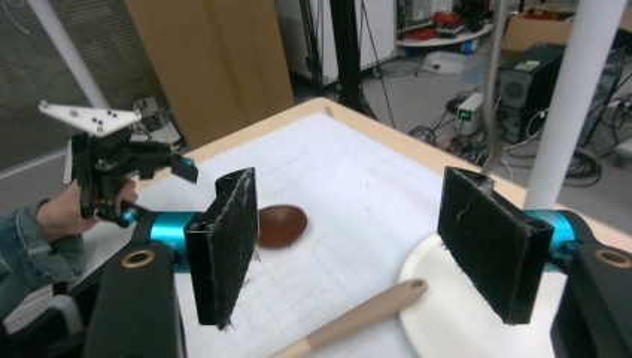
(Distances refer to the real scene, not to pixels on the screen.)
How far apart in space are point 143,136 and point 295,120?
5.540 feet

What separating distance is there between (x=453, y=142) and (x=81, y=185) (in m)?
1.585

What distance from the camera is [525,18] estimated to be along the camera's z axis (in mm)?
2165

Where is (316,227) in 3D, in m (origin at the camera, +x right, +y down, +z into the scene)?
(0.000, 0.067, 0.443)

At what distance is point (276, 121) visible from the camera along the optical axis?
0.750m

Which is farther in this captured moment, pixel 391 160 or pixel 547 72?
pixel 547 72

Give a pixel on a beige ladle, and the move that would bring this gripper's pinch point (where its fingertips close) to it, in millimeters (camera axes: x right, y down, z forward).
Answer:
[358,313], offset (31, 122, 193)

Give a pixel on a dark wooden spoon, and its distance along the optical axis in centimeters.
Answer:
(283, 225), 44.7 centimeters

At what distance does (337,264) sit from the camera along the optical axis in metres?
0.388

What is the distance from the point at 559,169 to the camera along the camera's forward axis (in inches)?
8.36

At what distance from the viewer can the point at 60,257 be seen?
41.4 cm

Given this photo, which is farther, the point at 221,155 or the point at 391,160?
the point at 221,155

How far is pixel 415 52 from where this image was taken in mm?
2777

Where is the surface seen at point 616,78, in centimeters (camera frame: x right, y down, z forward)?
(119.6, -39.7, 128.5)

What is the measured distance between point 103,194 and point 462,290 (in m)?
0.409

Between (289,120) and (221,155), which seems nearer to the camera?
(221,155)

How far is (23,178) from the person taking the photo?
2.089 m

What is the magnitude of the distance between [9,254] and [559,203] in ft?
5.167

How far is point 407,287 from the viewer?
31.8cm
